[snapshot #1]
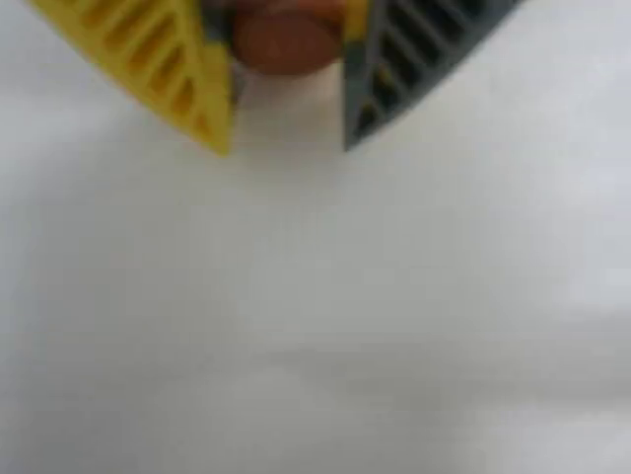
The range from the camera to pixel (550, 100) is 11.8 cm.
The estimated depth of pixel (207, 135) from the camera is 10.4 cm.
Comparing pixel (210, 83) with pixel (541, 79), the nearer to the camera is pixel (210, 83).
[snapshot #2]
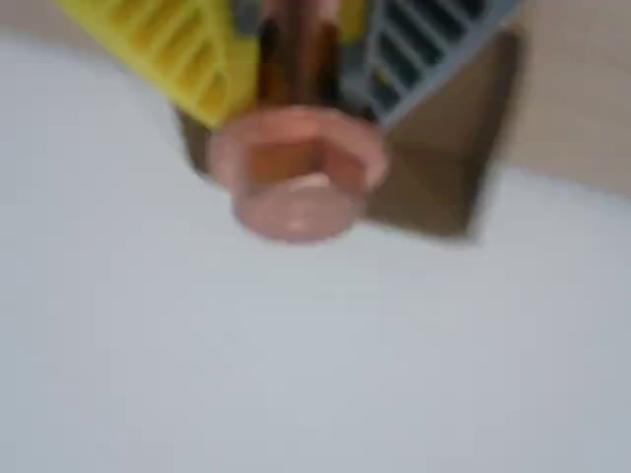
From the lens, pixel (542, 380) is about 42.9 cm away.
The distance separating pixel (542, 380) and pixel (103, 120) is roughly 46.6 cm.
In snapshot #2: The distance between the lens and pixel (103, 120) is 38.5 cm.
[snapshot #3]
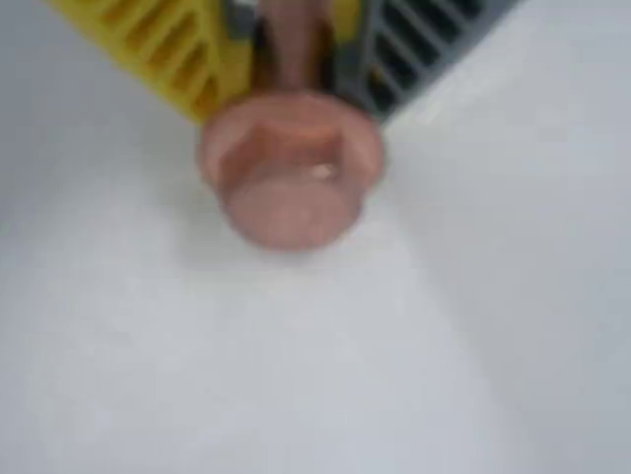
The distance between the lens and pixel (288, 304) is 13.4 cm.
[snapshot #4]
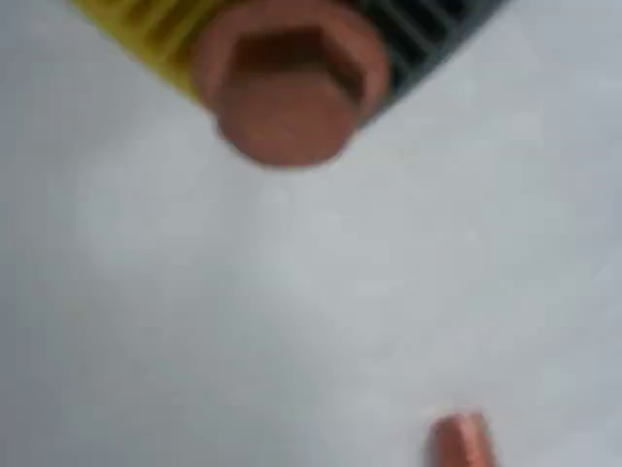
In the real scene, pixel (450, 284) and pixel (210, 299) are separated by 9.7 cm, point to point.
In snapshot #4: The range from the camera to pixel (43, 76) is 17.4 cm.
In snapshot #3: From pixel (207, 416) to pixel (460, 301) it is 9.0 cm.
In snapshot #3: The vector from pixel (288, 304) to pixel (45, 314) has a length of 6.9 cm.
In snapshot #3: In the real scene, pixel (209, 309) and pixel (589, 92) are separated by 11.9 cm, point to point.
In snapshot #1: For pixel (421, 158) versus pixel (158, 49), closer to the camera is pixel (158, 49).
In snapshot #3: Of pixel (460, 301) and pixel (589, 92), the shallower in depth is pixel (589, 92).
